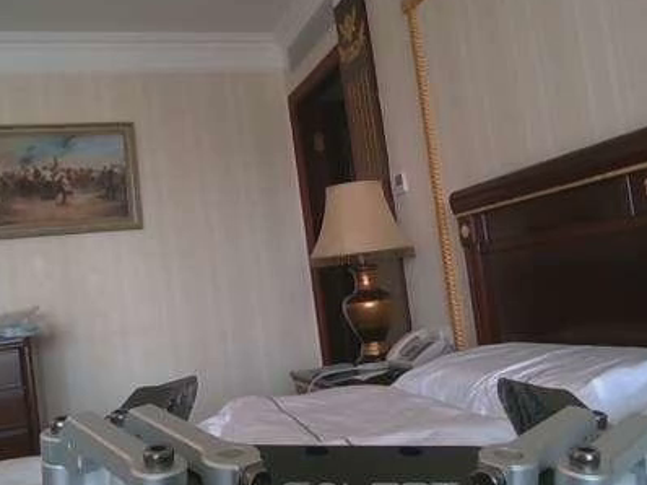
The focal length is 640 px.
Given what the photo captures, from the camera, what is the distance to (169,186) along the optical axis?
12.078 feet

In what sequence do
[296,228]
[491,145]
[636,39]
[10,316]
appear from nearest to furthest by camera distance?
[636,39], [491,145], [10,316], [296,228]

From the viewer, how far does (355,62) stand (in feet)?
9.773

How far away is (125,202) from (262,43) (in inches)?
51.49

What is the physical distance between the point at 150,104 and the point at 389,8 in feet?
5.390

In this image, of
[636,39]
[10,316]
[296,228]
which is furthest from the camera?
[296,228]

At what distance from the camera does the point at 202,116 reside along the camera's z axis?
12.444 feet

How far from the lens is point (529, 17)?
1.888 metres

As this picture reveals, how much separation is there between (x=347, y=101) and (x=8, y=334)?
75.28 inches

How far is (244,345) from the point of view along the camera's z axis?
3.732 meters

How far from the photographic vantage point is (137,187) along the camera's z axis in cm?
360.6

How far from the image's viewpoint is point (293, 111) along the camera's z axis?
3.909m

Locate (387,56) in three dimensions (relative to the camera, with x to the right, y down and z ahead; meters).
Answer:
(0.277, -0.801, 2.738)

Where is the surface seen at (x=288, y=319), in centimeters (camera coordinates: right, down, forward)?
(-20.9, 46.5, 384.2)

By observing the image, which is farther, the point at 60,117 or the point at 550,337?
the point at 60,117

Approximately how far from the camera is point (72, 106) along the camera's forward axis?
11.603 feet

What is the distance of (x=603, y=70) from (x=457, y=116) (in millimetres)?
688

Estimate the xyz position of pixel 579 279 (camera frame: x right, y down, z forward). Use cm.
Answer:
(70.3, 10.0, 174.9)

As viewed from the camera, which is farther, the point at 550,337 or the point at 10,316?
the point at 10,316

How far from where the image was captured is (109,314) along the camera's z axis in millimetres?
3488

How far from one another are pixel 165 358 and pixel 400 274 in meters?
1.527

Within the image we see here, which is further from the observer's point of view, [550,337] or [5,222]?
[5,222]

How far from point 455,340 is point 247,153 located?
196.2 cm
